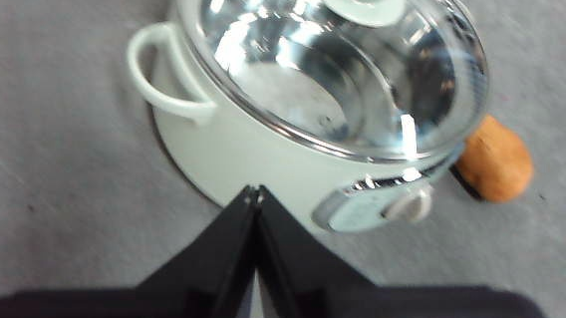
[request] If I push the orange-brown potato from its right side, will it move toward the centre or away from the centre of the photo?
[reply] toward the centre
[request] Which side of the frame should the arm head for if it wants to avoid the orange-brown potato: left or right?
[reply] left
